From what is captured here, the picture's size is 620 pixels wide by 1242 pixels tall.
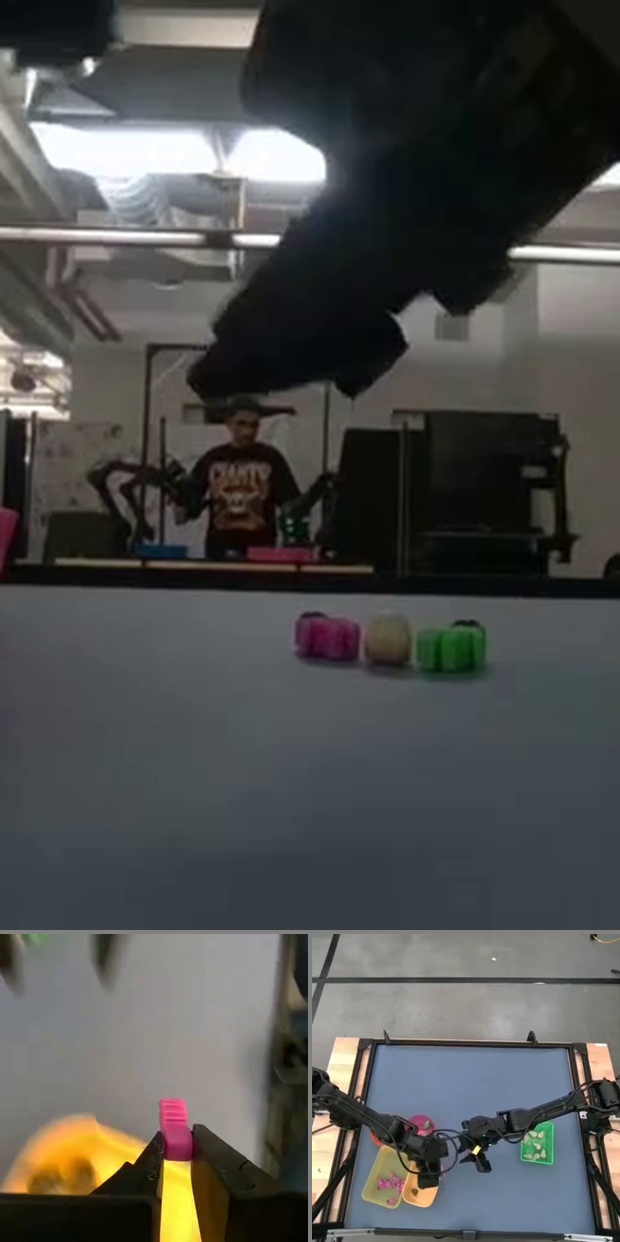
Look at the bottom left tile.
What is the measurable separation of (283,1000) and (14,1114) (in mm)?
289

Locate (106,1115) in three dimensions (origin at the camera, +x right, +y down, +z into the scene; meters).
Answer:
(-0.035, 0.021, 0.203)

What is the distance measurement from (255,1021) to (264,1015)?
16 mm

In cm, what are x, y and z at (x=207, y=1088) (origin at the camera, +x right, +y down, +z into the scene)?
(4.7, 0.0, 24.9)

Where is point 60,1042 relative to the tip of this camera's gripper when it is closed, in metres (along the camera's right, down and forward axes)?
(-0.070, -0.052, 0.082)

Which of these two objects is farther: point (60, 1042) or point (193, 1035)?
point (193, 1035)

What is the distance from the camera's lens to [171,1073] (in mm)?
233

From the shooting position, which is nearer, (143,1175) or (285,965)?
(143,1175)

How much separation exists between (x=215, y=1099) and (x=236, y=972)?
130mm

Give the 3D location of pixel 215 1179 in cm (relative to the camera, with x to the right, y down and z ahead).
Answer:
(1.4, 2.2, 6.7)

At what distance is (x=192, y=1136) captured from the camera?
0.097 metres

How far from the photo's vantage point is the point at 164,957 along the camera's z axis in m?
0.240

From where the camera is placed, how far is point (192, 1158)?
0.088 meters

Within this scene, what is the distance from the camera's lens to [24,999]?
0.183 metres

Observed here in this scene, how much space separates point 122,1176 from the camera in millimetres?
66

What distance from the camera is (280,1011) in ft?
0.993

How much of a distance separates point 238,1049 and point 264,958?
0.111 m

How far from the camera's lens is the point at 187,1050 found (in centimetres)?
24.2

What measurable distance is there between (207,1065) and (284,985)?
0.145 meters

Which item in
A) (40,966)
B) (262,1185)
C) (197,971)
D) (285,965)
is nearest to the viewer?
(262,1185)

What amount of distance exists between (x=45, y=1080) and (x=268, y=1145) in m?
0.216

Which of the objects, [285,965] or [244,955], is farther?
[285,965]

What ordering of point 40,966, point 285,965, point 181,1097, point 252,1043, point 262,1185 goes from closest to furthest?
1. point 262,1185
2. point 40,966
3. point 181,1097
4. point 252,1043
5. point 285,965

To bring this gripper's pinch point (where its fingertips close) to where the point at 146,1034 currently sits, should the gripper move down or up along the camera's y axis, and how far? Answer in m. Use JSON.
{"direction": "up", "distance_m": 0.063}

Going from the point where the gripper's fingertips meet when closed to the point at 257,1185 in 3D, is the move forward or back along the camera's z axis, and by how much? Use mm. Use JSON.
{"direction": "back", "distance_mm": 47}

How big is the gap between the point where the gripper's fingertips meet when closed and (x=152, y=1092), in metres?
0.114

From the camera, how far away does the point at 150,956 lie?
0.764ft
